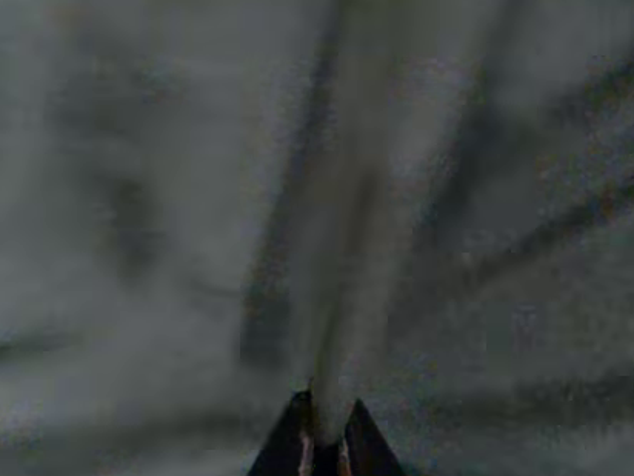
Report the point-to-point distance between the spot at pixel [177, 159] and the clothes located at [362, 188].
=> 61 millimeters
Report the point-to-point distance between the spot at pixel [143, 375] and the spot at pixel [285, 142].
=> 91 millimeters
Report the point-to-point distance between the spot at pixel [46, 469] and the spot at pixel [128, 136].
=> 115 millimeters
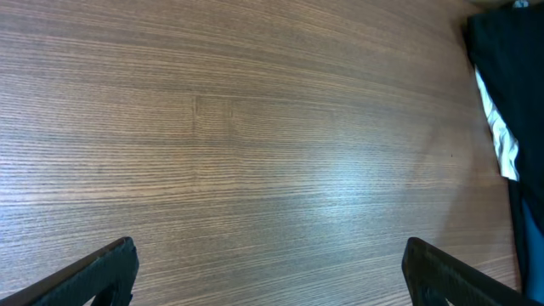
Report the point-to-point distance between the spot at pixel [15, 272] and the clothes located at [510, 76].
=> 741 millimeters
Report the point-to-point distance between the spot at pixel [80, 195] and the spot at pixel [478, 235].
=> 541 millimeters
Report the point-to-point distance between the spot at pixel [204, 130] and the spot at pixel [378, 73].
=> 274 millimeters
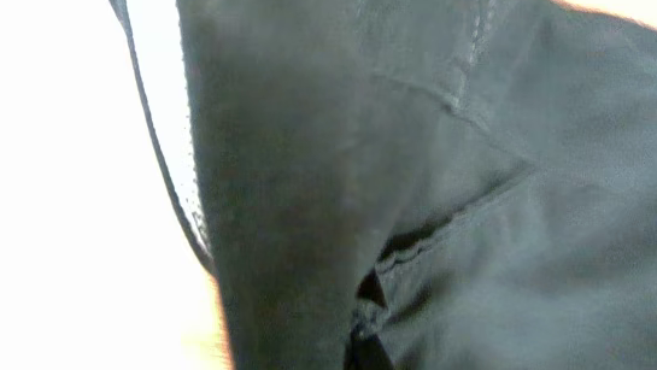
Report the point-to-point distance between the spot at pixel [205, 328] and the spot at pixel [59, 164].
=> 75 millimeters
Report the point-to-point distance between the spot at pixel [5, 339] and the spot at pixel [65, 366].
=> 20 millimeters
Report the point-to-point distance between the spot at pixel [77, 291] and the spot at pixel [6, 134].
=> 53 millimeters
